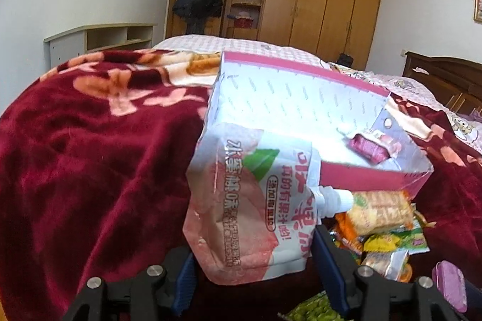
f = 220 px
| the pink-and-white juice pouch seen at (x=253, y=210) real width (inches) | 2.5 |
